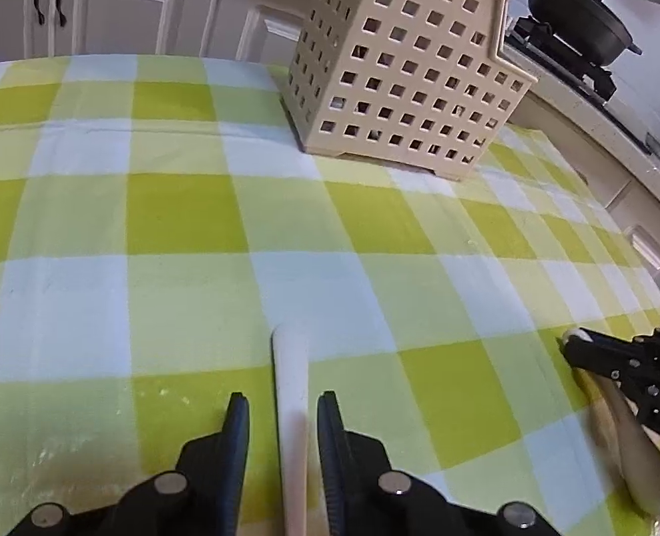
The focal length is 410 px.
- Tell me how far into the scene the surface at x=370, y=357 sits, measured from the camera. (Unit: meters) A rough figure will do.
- 0.17 m
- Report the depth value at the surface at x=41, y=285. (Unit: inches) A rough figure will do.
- 5 in
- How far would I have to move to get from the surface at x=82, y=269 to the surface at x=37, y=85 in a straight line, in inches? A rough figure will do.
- 7 in
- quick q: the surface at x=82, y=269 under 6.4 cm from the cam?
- No
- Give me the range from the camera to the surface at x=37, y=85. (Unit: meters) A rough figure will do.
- 0.22 m
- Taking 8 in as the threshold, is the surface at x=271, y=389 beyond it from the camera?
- No
